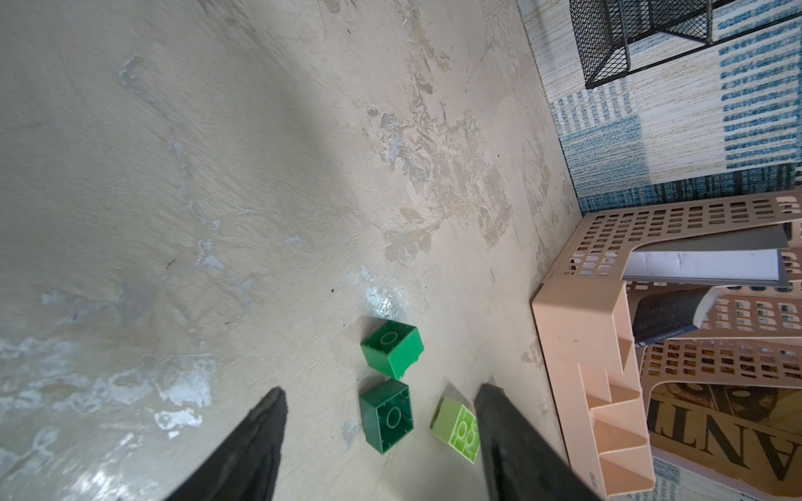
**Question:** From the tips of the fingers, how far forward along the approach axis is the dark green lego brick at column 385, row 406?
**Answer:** 6 cm

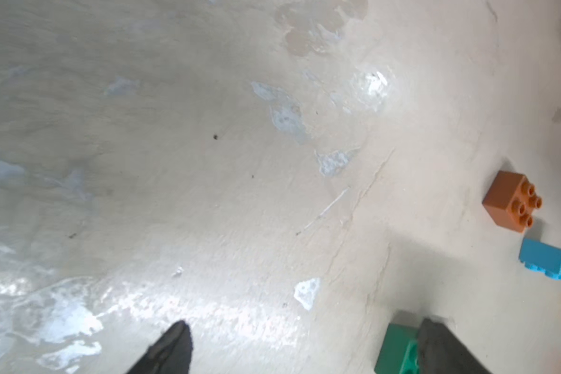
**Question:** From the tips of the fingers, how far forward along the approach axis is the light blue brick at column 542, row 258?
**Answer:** 14 cm

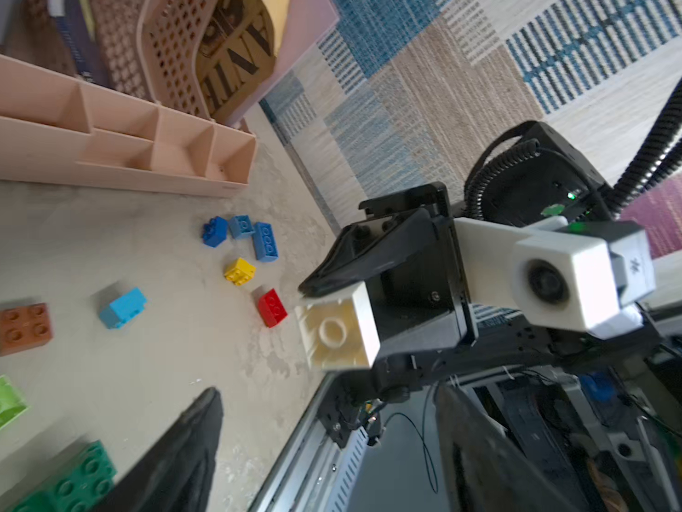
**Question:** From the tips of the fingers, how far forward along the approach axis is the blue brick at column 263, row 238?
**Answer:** 40 cm

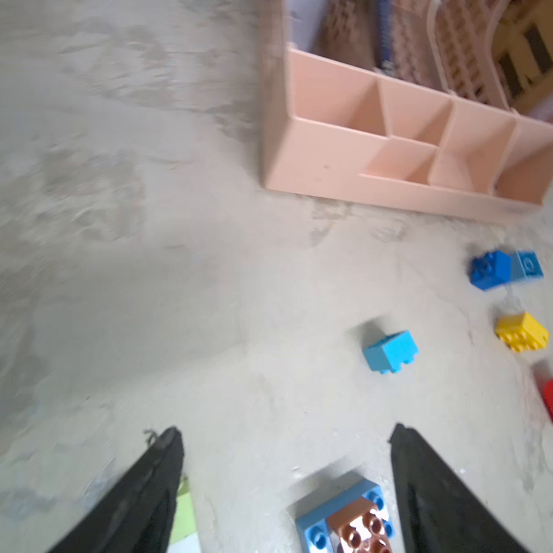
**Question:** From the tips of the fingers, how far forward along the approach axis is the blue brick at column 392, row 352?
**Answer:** 13 cm

